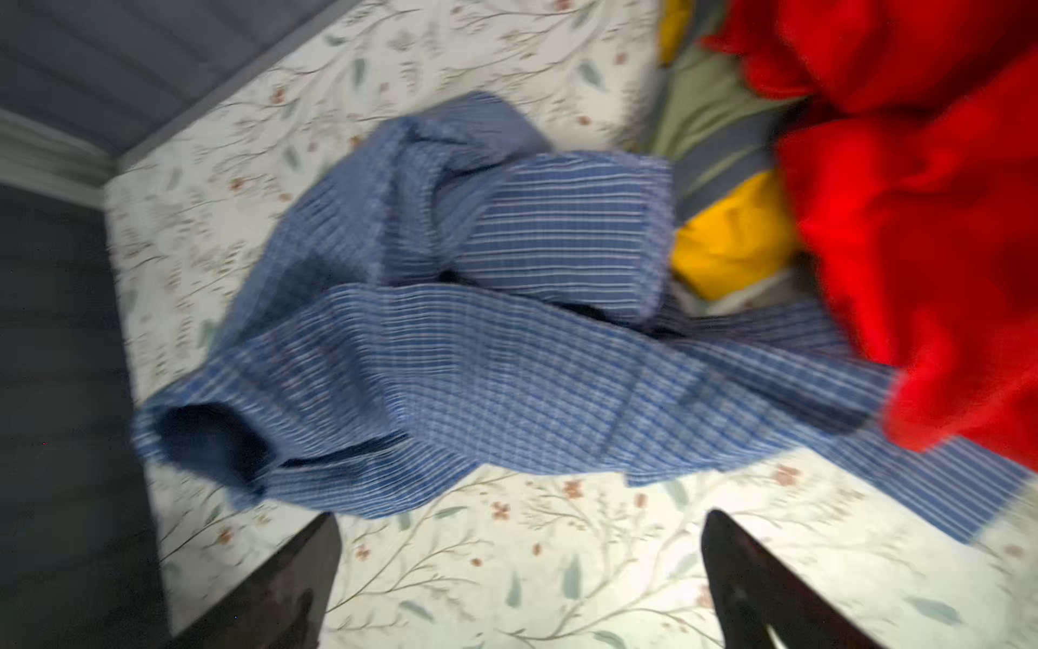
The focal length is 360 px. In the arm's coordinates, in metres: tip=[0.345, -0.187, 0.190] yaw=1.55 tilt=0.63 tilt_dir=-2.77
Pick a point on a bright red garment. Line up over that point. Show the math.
Bright red garment: at (913, 187)
Spot straight below the gripper: (570, 444)
Gap right in the image ≈ 0.160 m
Gap up in the image ≈ 0.116 m
Image right, in the arm's axes = (cos(yaw), sin(yaw)) = (cos(1.55), sin(1.55)) = (0.021, 1.000)
Image up, in the arm's axes = (-sin(yaw), cos(yaw)) = (-1.000, 0.021)
Move = gap right × image right + gap up × image up = 0.160 × (0.021, 1.000) + 0.116 × (-1.000, 0.021) = (-0.113, 0.162) m
Goal = tip + move = (0.345, -0.187) + (-0.113, 0.162) = (0.232, -0.025) m
Distance to move = √((-0.113)² + 0.162²) = 0.198 m
Lined up before the move (within 0.02 m)? 0.198 ≥ 0.02, so no
